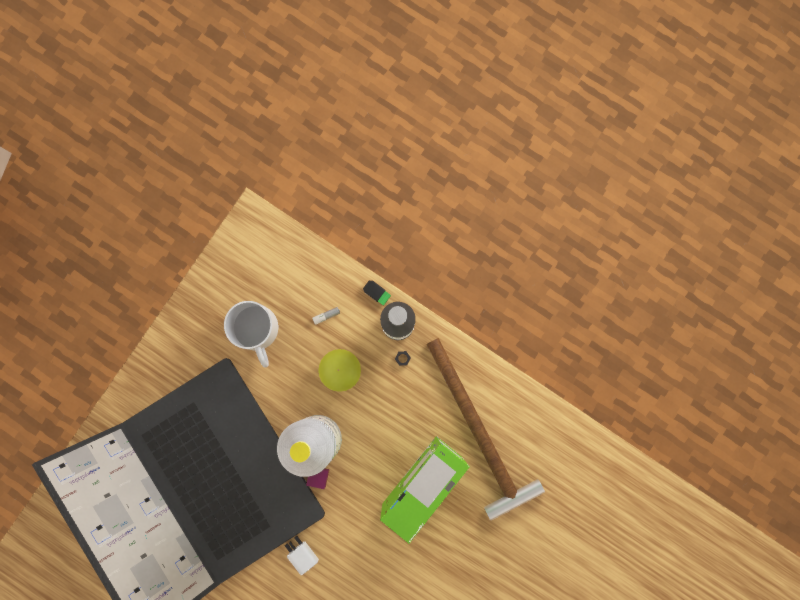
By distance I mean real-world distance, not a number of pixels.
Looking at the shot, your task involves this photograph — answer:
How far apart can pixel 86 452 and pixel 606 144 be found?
5.054 feet

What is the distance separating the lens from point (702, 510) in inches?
67.72

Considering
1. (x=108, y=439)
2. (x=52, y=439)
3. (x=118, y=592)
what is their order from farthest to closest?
(x=52, y=439) → (x=108, y=439) → (x=118, y=592)

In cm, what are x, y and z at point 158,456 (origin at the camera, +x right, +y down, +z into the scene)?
(-43.5, 28.2, 171.5)

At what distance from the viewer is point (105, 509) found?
1595 mm

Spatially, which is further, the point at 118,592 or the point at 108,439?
the point at 108,439

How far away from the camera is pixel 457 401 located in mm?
1716

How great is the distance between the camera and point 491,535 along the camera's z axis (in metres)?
1.72

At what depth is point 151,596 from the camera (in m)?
1.57

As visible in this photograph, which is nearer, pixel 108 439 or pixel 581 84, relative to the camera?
pixel 108 439

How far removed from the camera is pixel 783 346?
8.059 ft

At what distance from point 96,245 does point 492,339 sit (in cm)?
105.7

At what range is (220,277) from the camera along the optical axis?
69.10 inches

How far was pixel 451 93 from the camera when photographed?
2.51m

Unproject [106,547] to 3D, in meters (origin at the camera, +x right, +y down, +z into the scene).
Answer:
(-0.480, 0.405, 1.557)

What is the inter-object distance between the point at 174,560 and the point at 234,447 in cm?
21.8

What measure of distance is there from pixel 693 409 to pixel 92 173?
1.68 m

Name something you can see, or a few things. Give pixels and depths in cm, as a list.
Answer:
- hammer (483, 440): 170.5 cm
- laptop (180, 491): 171.0 cm
